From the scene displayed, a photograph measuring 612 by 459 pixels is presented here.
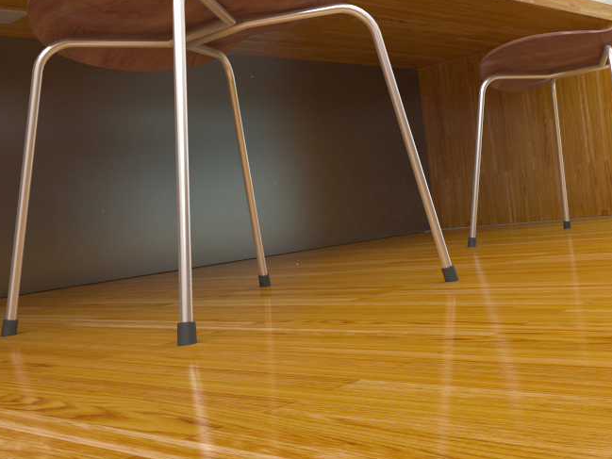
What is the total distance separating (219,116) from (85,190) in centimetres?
44

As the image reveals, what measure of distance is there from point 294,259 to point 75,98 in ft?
2.05

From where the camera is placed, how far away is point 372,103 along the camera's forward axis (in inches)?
105

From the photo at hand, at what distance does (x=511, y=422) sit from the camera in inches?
15.1

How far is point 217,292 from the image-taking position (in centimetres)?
131

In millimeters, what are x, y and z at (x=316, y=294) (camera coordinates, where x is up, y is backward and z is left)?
(-84, -1097, -14)

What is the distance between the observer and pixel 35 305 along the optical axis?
148 centimetres

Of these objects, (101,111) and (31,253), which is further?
(101,111)

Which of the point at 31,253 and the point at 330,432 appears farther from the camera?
the point at 31,253

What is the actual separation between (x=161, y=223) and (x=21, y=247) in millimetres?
1053

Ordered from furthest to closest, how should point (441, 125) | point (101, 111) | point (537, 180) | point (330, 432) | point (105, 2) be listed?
point (441, 125)
point (537, 180)
point (101, 111)
point (105, 2)
point (330, 432)

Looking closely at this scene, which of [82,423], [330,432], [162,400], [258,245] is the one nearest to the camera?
[330,432]

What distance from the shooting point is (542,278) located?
97 cm

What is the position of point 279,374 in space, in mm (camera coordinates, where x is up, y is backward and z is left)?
(-98, -574, 17)

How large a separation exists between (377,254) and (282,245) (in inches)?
22.2

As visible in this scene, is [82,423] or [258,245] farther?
[258,245]

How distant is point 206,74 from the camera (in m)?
2.21

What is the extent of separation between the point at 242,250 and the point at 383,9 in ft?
2.45

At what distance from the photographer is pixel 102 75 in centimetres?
200

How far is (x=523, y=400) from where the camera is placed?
1.39ft

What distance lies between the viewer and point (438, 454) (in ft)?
1.16

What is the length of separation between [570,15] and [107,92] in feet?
4.00

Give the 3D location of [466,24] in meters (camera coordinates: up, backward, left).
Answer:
(0.54, -2.18, -0.43)
